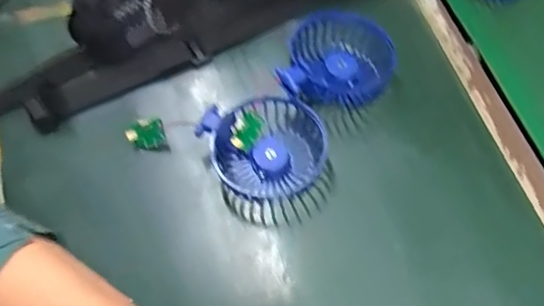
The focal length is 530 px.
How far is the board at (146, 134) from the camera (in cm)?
44.1
